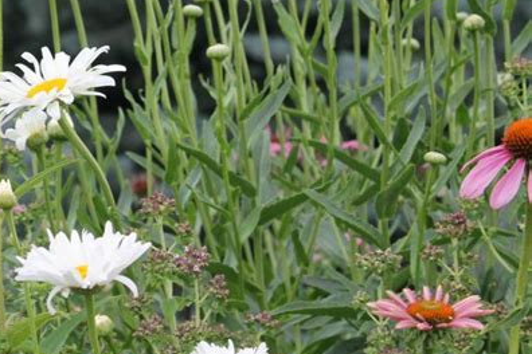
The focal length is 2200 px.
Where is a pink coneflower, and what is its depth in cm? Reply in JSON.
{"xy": [430, 310], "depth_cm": 128.0}
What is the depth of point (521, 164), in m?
1.40
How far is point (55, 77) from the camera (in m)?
1.47
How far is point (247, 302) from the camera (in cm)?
169.2
